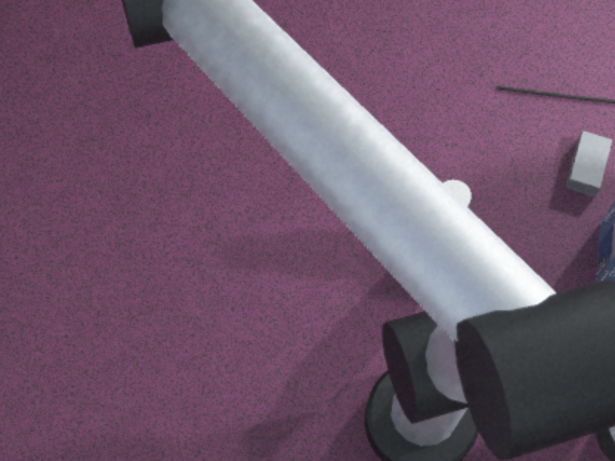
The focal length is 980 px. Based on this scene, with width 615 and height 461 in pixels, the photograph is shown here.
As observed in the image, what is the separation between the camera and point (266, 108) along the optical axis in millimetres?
667

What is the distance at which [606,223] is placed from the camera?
99.9cm

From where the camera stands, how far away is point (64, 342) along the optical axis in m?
0.957

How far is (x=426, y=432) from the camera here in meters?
0.842

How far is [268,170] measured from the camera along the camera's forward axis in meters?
1.045

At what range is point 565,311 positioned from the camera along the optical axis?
0.525 metres

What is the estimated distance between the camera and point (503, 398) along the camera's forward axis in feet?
1.655

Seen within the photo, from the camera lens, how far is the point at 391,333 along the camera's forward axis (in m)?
0.741
